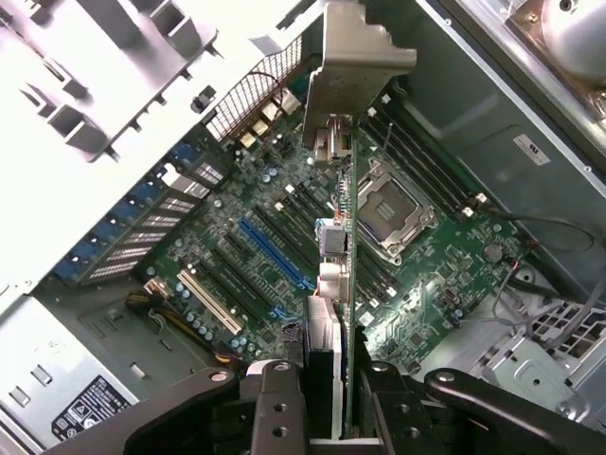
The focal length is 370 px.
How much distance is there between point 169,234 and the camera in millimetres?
393

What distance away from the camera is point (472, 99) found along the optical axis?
293mm

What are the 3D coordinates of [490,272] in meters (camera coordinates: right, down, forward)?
(0.204, 0.043, 0.399)

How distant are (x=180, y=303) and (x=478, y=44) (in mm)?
351

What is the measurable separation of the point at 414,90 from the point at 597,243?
0.688 ft

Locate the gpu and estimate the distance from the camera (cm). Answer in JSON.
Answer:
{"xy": [338, 284], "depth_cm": 14.1}

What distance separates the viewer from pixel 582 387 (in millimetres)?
325

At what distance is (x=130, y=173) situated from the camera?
0.800ft

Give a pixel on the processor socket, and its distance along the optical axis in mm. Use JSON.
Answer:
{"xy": [394, 209], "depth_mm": 395}

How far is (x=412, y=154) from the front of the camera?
396 mm

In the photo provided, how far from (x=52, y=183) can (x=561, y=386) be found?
54.3 cm

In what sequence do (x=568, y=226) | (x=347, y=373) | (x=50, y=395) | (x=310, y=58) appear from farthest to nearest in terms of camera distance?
(x=310, y=58) → (x=568, y=226) → (x=50, y=395) → (x=347, y=373)

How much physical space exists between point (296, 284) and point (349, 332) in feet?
0.880

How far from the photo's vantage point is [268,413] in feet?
0.271

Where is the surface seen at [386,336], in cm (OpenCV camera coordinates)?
(9.0, 11.0, 39.6)

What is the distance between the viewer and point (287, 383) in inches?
3.86

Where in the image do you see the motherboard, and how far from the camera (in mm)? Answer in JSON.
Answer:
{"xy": [446, 275], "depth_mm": 398}

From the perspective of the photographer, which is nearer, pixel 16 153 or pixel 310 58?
pixel 310 58

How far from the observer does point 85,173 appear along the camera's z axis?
40.8 centimetres

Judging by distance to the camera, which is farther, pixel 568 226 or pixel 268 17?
pixel 568 226
